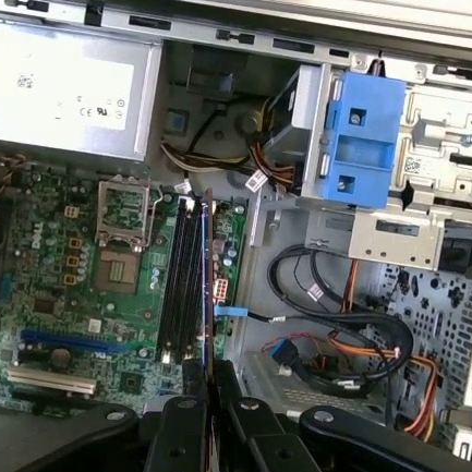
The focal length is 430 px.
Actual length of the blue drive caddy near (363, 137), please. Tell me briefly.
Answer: The span of the blue drive caddy near (363, 137) along its longest direction is 81 mm.
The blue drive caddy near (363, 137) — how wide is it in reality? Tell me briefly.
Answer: To grasp the blue drive caddy near (363, 137), the gripper must open about 46 mm.
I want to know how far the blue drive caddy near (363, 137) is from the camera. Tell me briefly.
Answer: The distance from the camera to the blue drive caddy near (363, 137) is 272 mm.
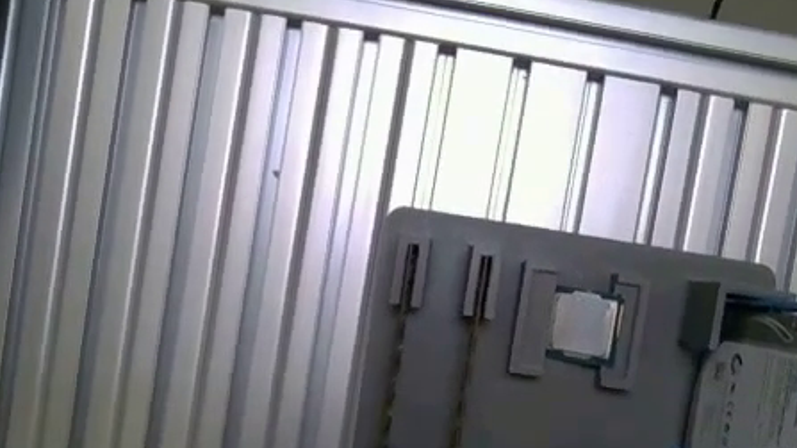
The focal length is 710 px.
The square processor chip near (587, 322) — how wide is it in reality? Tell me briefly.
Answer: To grasp the square processor chip near (587, 322), the gripper must open about 31 mm.
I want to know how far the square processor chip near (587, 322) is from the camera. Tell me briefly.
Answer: The distance from the camera to the square processor chip near (587, 322) is 355 mm.
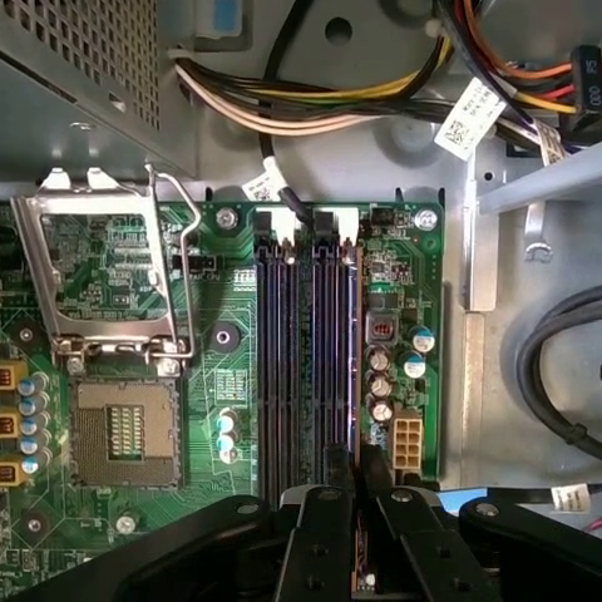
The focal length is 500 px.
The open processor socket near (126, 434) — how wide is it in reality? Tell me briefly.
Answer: To grasp the open processor socket near (126, 434), the gripper must open about 40 mm.
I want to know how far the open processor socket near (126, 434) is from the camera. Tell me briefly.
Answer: The distance from the camera to the open processor socket near (126, 434) is 188 mm.
